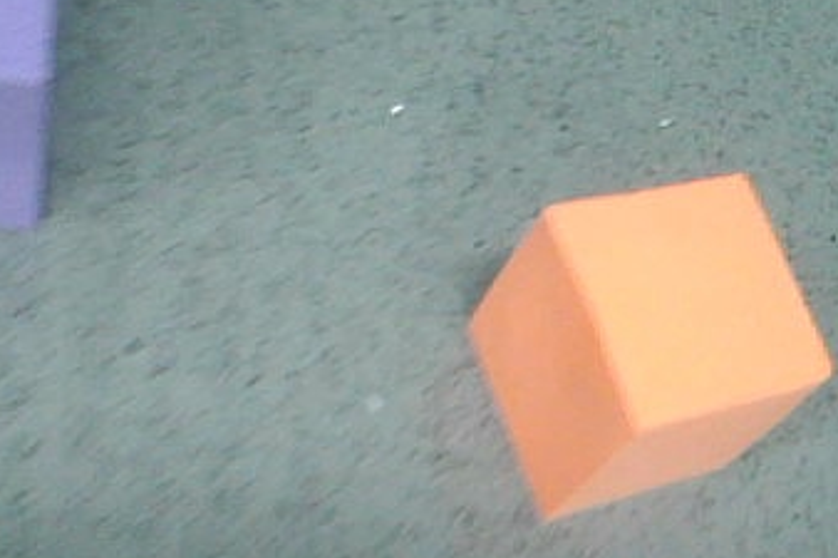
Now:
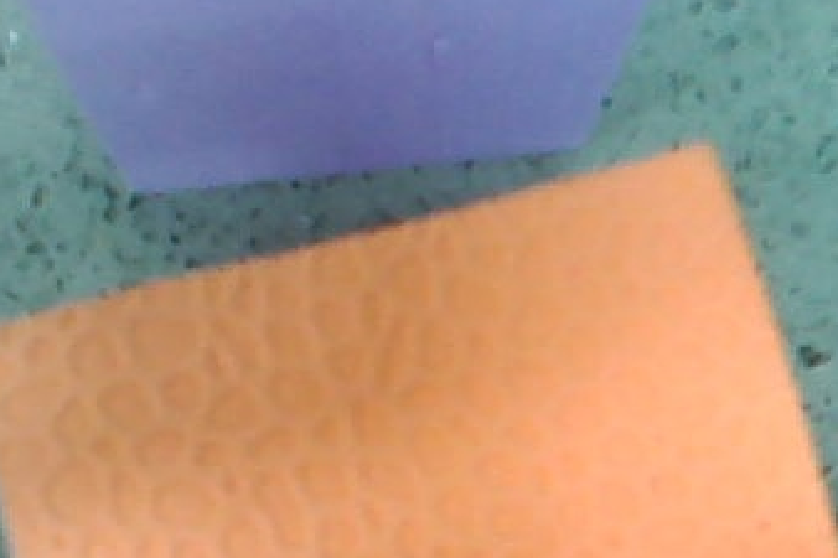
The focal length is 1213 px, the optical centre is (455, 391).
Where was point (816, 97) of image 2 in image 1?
[157, 225]
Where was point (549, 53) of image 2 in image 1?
out of view
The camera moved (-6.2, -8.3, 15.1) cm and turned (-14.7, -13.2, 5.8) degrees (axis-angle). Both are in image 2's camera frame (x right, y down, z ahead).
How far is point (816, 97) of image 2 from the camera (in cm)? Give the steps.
Match in image 1: (157, 225)
Lens distortion: small
Corrected for the turn = (157, 225) rotated by (14.7, 13.2, -5.8) degrees = (401, -82)
Parallax in x = 401 - 816 = -415 px
Pixels from centre = 401 - 455 = -54 px
Depth = (focal length * move right - pixels from centre * move ahead) / parallax = (1213 * (-6.2) - (-54) * 15.1) / (-415) = (-7520.6 - (-815.4)) / (-415) = -6705.2 / (-415) = 16.2 cm
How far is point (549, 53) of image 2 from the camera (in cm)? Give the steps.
Match in image 1: out of view, so can't triangulate
Depth ≈ 13.2 cm
